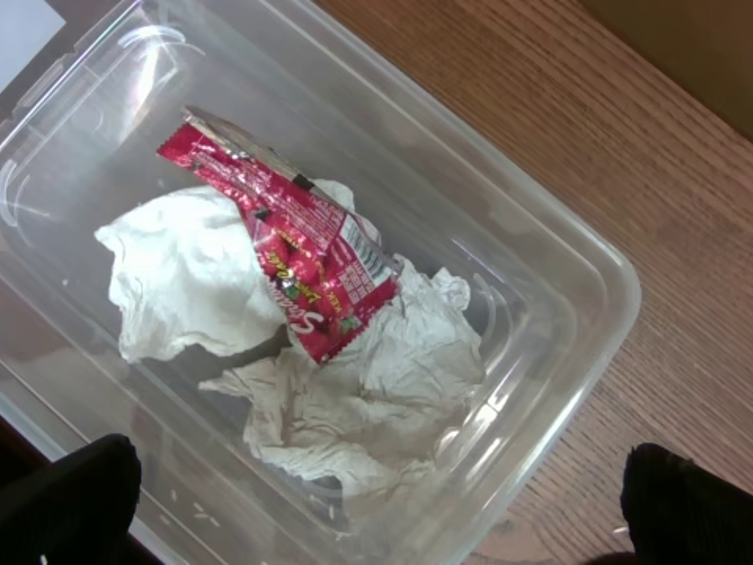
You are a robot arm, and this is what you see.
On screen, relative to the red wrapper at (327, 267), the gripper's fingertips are lower.
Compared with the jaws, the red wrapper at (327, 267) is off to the left.
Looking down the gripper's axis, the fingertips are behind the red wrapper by 6.2 inches.
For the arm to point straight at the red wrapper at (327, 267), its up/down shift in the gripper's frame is 1.2 inches down.
